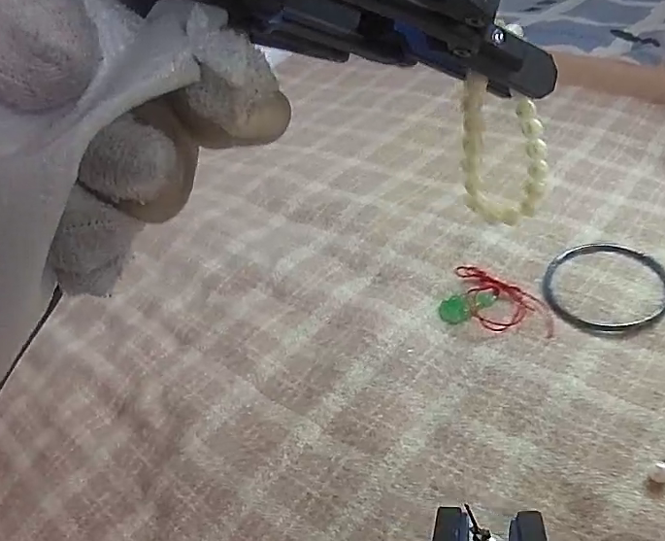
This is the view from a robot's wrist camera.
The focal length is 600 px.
Q1. Estimate how far from the lens the green pendant at pixel (482,302) is.
Options: 6.7 centimeters | 30.6 centimeters | 3.1 centimeters | 14.3 centimeters
A1. 30.6 centimeters

Q2. what depth is point (636,321) at
Options: 27.0 centimeters | 13.2 centimeters | 55.5 centimeters | 6.4 centimeters
A2. 27.0 centimeters

Q3. How far back from the lens is the loose pearl at pixel (656,472)?
Options: 20.1 centimeters | 12.1 centimeters
A3. 20.1 centimeters

Q4. How much is the distance from the green pendant at pixel (482,302) to the loose pearl at pixel (656,472)?
Options: 27.4 centimeters | 3.0 centimeters | 13.2 centimeters | 6.3 centimeters
A4. 13.2 centimeters

Q5. For this image, is the camera closer to point (90,114) or not, when compared with point (199,422)?
Options: Yes | No
A5. Yes

Q6. Point (151,395) and point (514,172): which is further from the camera?
Options: point (514,172) | point (151,395)
A6. point (514,172)

Q7. Tell me the distance from the viewpoint to point (256,453).
Options: 156.1 centimeters | 48.3 centimeters | 26.8 centimeters | 86.8 centimeters
A7. 26.8 centimeters

